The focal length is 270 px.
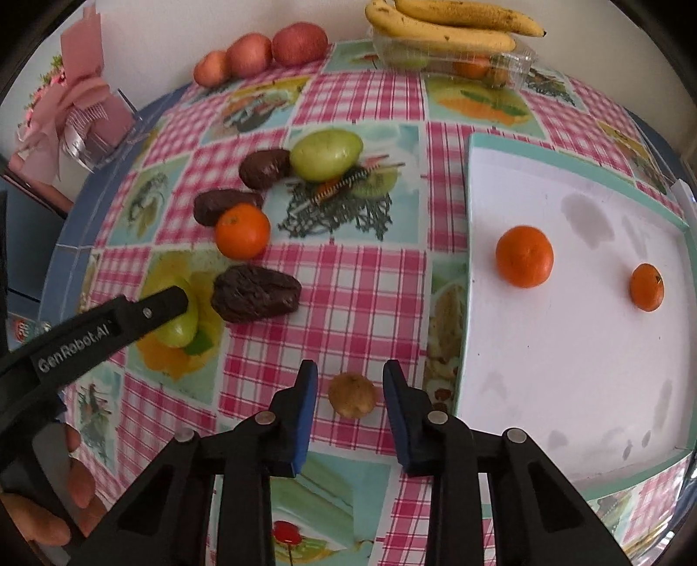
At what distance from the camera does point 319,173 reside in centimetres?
15.5

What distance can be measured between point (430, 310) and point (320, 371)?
0.068 meters

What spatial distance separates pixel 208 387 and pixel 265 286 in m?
0.079

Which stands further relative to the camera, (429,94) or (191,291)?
(429,94)

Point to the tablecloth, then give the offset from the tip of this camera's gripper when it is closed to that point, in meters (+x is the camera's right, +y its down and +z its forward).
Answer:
(361, 283), offset (0.007, -0.045, 0.022)

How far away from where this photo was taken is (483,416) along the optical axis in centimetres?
11.8

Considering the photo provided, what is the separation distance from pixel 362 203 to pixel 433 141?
7.8cm

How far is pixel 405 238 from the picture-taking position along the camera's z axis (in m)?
0.153

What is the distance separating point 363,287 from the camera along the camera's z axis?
15.0 cm

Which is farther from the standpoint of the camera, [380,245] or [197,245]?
[197,245]

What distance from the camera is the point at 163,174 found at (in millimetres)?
223

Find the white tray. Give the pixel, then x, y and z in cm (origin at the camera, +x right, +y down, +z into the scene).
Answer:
[566, 348], at (12.8, 2.9, 11.5)

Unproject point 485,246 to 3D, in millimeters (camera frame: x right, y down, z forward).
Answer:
(81, -31, 140)

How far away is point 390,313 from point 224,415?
0.119m

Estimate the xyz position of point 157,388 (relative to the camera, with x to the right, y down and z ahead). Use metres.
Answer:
(-0.143, 0.067, 0.156)

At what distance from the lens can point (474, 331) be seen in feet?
0.426

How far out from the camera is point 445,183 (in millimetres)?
159

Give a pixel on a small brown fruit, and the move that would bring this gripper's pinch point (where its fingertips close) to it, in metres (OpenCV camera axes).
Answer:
(352, 395), offset (0.001, 0.008, -0.011)

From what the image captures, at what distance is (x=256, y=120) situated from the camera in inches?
8.25

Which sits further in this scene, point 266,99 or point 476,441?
point 266,99
